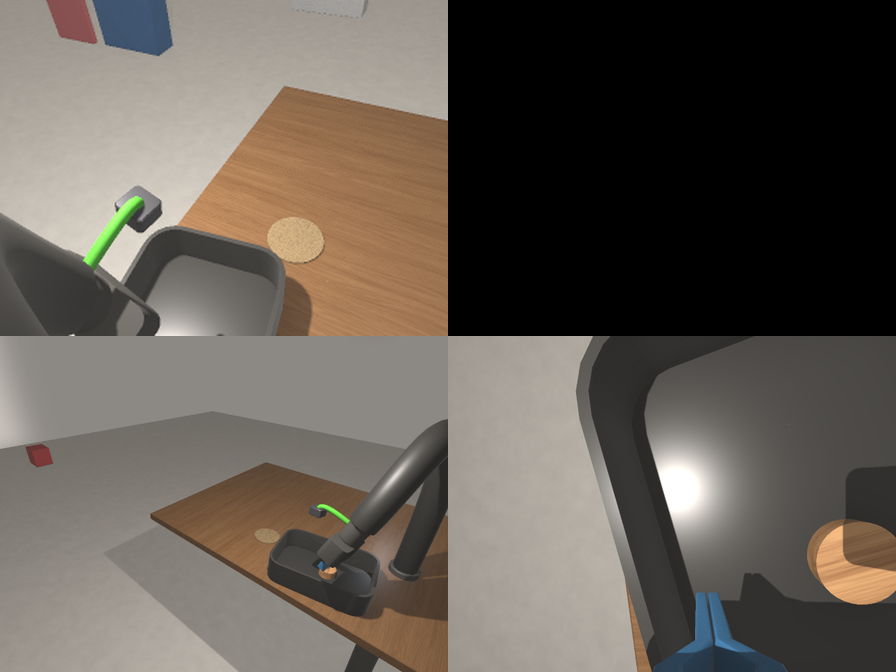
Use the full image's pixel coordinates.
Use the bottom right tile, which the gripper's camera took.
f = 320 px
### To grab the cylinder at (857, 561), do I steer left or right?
right

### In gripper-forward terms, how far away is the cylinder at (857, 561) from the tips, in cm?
~4.5 cm

